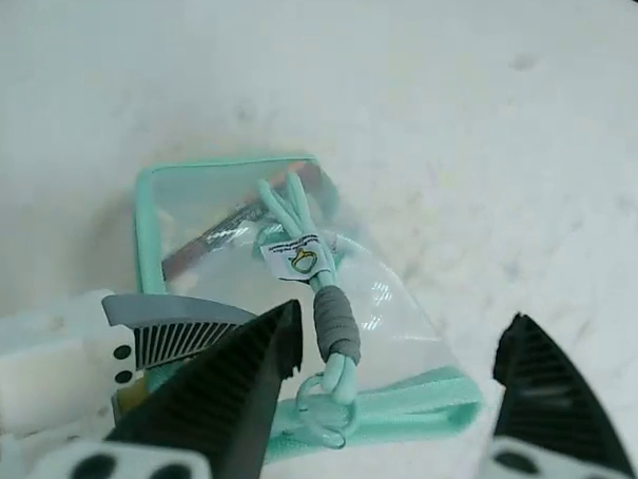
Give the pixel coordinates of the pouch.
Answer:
(225, 228)

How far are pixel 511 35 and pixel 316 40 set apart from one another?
14.6cm

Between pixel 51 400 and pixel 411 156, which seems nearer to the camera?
pixel 51 400

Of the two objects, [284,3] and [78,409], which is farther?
[284,3]

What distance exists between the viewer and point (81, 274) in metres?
0.321

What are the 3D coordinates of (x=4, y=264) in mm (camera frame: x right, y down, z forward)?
(-209, 17, 322)

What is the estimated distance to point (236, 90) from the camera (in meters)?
0.349

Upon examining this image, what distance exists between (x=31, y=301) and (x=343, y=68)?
268 mm

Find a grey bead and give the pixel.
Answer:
(337,323)

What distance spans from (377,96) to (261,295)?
0.550ft

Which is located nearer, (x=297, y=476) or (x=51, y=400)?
(x=51, y=400)

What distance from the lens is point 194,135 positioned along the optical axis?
1.121ft

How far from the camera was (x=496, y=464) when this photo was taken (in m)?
0.074

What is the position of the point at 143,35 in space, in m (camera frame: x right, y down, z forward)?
(-0.130, -0.152, 0.358)

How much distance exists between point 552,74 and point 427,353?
0.738ft

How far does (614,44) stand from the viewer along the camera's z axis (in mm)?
351

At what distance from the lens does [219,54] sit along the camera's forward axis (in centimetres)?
35.5

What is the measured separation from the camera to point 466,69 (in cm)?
35.1

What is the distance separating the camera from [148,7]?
36.3 cm
